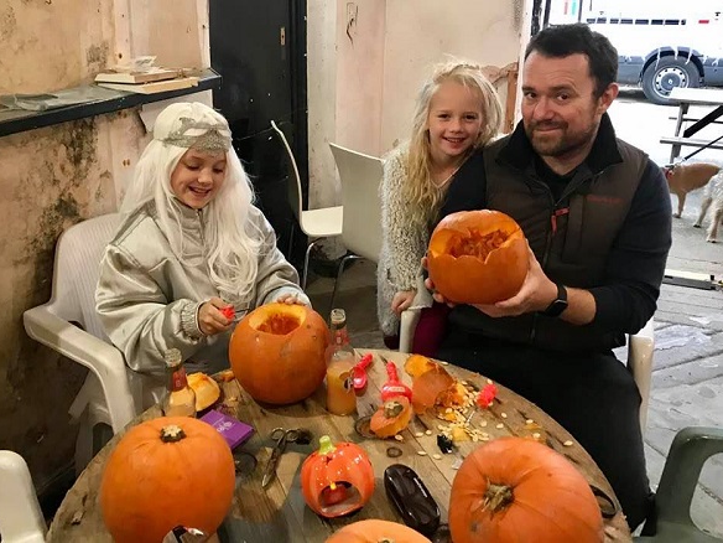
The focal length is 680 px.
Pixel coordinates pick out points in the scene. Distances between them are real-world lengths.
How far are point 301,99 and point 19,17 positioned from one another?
7.79ft

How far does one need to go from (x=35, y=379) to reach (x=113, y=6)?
3.92 ft

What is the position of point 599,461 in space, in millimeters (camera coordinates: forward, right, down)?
(1754, 614, 490)

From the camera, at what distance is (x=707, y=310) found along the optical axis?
3986 mm

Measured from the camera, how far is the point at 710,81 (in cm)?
1006

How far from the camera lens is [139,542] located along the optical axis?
3.53ft

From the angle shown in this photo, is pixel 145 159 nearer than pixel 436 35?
Yes

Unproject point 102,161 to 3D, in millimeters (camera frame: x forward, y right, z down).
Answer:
(2225, -851, -359)

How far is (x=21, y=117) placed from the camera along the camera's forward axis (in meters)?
1.75

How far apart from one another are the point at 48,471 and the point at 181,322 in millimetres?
898

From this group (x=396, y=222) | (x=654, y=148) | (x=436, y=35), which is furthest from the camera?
(x=654, y=148)

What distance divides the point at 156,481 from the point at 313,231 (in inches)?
98.6

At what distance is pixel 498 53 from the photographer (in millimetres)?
4198

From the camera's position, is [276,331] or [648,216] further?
[648,216]

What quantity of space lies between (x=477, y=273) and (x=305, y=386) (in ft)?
1.46

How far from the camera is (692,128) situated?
657cm

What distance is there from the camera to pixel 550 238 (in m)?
1.87

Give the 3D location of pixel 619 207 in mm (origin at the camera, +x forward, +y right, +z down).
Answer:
(1839, 697, -172)

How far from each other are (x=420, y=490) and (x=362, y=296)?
295cm

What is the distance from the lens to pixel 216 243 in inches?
79.8

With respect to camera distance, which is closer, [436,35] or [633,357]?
[633,357]

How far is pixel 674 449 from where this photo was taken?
159 centimetres

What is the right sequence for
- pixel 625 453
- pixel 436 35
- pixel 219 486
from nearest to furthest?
pixel 219 486, pixel 625 453, pixel 436 35
